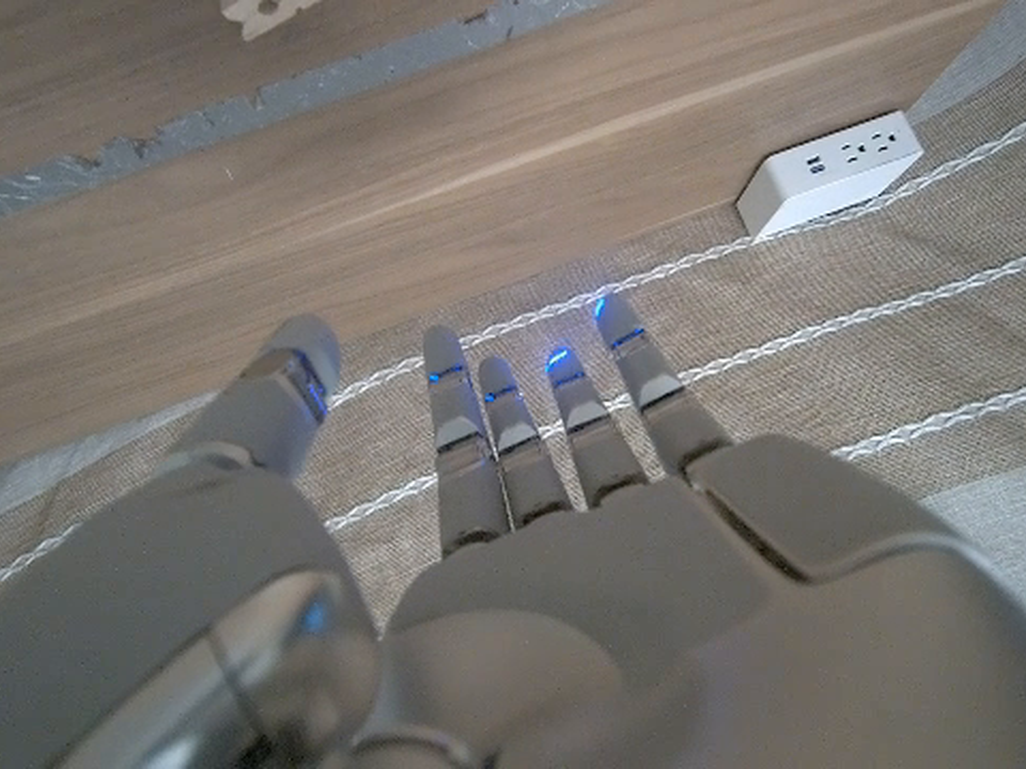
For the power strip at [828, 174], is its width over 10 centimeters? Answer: Nope
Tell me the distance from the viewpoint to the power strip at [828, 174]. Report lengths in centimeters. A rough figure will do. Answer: That's 46 centimeters.
